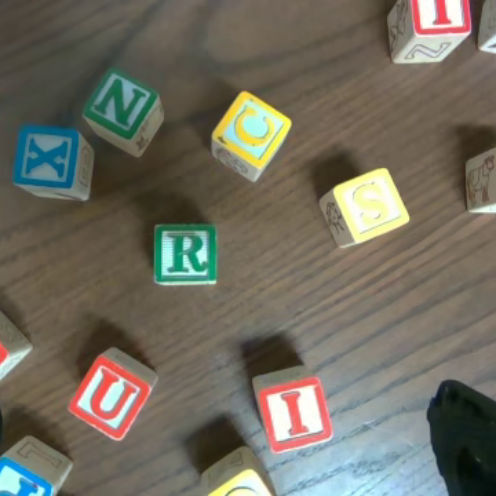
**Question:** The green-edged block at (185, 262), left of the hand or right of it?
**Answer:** Left, I think.

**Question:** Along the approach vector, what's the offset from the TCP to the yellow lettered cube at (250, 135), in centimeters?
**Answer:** 15.1 centimeters.

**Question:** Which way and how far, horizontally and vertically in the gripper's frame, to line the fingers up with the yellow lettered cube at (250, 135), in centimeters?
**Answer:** Move 1.9 centimeters right and 2.5 centimeters up.

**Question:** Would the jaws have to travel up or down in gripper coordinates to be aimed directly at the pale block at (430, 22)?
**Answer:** In the gripper frame, pointing straight at the pale block at (430, 22) requires the gripper to move up.

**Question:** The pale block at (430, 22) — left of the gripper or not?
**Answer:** Nope.

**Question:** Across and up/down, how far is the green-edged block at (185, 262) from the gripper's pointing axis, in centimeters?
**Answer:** It's 1.2 centimeters left and 2.8 centimeters down in the gripper's frame.

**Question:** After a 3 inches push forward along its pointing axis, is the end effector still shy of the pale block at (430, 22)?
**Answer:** Yep.

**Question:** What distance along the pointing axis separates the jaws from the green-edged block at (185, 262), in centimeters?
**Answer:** The green-edged block at (185, 262): 11.9 centimeters.

